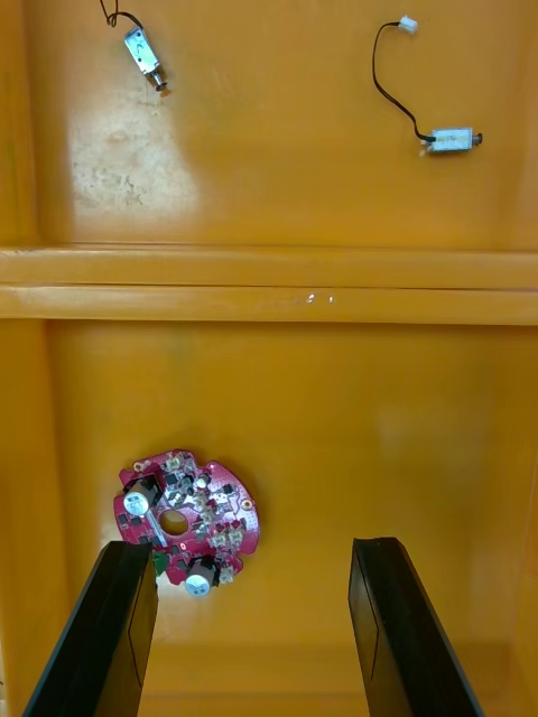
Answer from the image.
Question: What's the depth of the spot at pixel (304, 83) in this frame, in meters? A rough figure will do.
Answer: 0.23 meters

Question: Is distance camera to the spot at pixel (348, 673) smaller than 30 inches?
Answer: yes

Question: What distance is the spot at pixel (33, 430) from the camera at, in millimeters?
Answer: 248 millimeters

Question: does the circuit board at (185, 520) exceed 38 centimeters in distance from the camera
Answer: no

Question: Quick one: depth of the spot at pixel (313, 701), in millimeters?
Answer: 301 millimeters

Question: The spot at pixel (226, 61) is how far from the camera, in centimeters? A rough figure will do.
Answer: 23 centimeters

